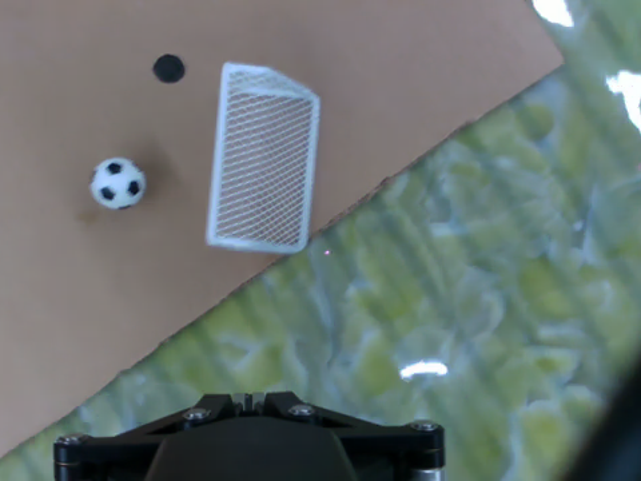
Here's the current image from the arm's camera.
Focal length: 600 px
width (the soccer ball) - 3.5 centimetres
